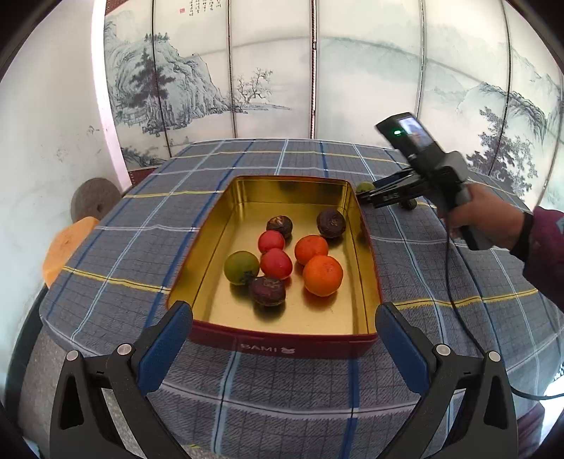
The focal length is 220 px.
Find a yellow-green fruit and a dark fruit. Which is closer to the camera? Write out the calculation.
Yellow-green fruit: pixel (241, 265), depth ≈ 20.9 cm
Dark fruit: pixel (331, 225), depth ≈ 26.8 cm
Depths: 20.9 < 26.8
Answer: yellow-green fruit
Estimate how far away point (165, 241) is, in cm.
28.1
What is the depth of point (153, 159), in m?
1.287
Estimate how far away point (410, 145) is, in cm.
20.0
